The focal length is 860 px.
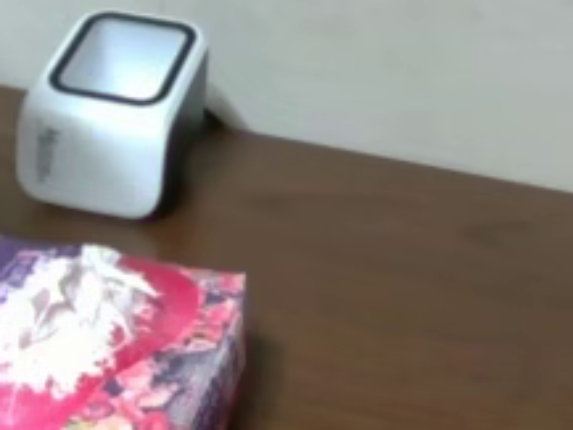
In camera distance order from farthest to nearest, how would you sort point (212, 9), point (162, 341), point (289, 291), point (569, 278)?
point (212, 9), point (569, 278), point (289, 291), point (162, 341)

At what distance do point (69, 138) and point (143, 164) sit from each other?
0.043 meters

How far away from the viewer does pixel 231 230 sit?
498 mm

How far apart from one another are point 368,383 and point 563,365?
0.333ft

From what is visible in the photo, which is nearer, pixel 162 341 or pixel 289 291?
pixel 162 341

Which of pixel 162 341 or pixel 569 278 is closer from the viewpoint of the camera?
pixel 162 341

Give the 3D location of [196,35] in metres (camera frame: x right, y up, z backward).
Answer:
(-0.054, 0.107, -0.527)

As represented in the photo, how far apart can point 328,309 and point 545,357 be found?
0.362 ft

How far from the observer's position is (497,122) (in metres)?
0.583

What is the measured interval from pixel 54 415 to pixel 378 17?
384mm

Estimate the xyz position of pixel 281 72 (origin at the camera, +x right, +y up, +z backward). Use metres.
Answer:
(-0.003, 0.098, -0.604)

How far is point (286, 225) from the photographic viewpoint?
51.2cm

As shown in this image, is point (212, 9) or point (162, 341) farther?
point (212, 9)

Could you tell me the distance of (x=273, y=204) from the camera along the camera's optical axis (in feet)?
1.754

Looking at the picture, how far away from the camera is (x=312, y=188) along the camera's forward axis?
55.9 cm

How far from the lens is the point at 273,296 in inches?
17.45

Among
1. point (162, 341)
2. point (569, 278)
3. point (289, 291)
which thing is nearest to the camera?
point (162, 341)

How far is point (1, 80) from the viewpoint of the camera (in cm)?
65.7

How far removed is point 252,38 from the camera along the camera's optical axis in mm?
598

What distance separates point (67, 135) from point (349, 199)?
181 mm

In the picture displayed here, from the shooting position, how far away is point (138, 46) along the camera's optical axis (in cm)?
51.9

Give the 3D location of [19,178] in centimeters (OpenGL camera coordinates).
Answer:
(-15.4, 2.1, -49.9)

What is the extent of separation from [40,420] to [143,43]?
30.6 cm
